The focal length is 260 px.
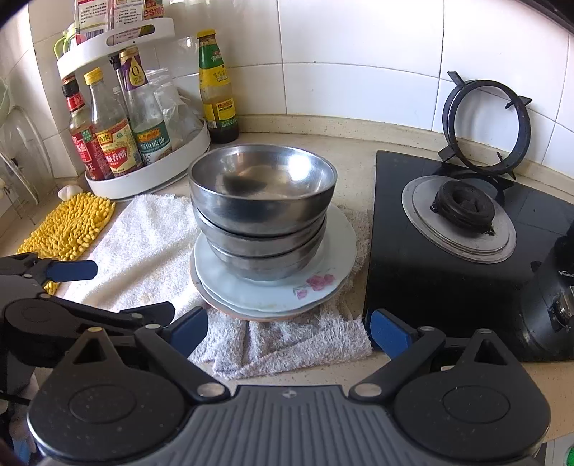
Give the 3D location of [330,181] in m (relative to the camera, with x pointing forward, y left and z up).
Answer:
(0.179, -0.028, 0.046)

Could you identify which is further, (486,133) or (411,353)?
(486,133)

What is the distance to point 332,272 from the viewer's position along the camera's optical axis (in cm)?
25.8

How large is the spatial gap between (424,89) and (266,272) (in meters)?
0.51

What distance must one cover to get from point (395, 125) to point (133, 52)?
0.53 metres

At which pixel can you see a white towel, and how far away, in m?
(144,247), 0.336 m

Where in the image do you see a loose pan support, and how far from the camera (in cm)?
[484,125], 42.1 cm

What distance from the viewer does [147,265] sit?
0.999 feet

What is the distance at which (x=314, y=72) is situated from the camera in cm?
47.7

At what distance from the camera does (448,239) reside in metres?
0.31

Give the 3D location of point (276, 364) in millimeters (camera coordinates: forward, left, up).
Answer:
(222, 12, -104)

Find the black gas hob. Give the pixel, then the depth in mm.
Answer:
(459, 251), 294 mm

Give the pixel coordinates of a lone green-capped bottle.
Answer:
(217, 89)

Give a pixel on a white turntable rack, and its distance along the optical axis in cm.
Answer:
[154, 175], 43.0 cm

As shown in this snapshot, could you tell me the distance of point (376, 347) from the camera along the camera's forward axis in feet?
0.76

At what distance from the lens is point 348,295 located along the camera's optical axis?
0.28 metres

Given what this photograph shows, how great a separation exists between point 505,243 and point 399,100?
361mm

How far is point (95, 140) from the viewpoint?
0.36 metres

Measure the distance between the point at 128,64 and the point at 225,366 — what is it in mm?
459

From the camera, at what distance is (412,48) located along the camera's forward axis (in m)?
0.38

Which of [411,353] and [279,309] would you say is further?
[279,309]

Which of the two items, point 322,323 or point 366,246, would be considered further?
point 366,246
